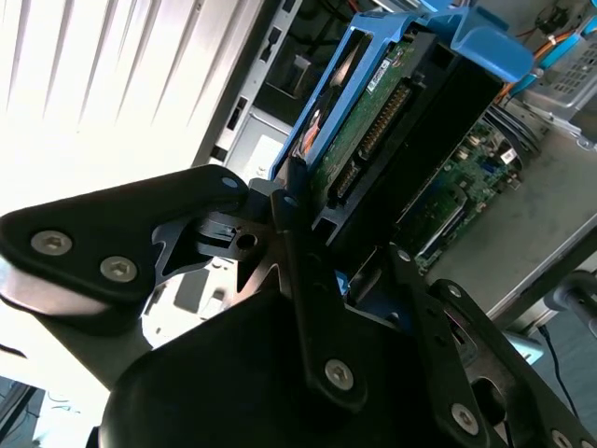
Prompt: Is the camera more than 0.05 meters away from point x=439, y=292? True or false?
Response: true

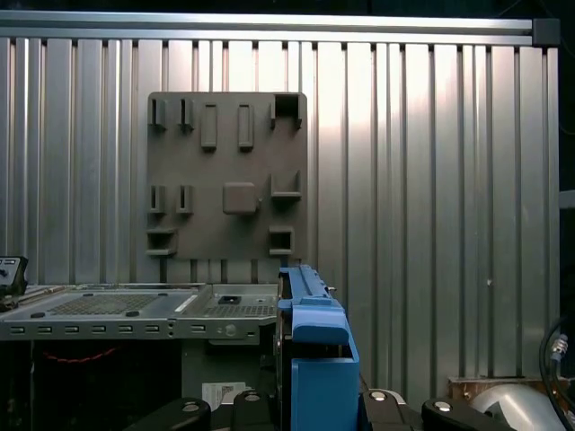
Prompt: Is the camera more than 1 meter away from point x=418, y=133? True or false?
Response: false

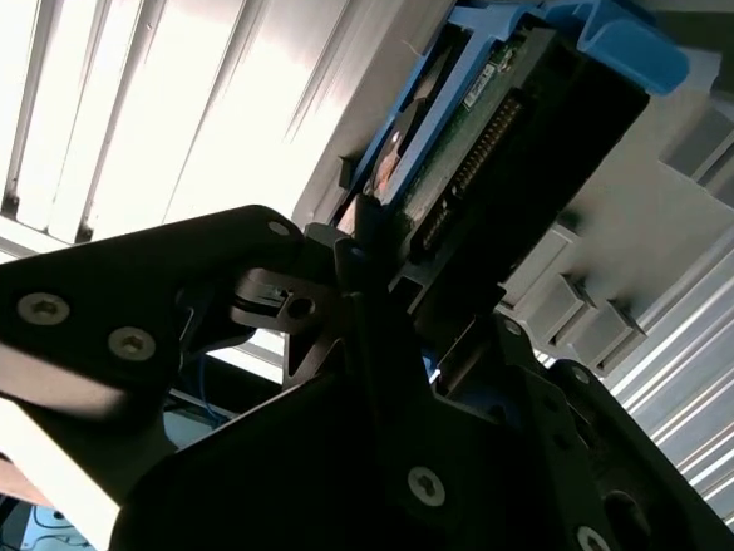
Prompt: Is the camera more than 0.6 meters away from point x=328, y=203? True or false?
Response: false

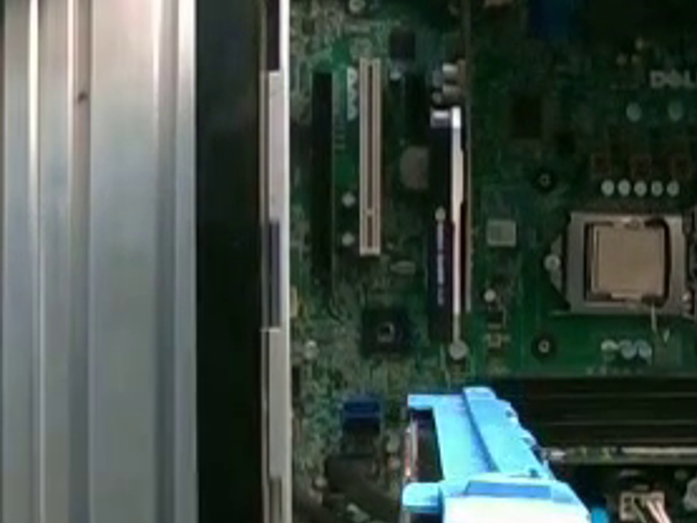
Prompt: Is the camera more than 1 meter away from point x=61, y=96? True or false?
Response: false

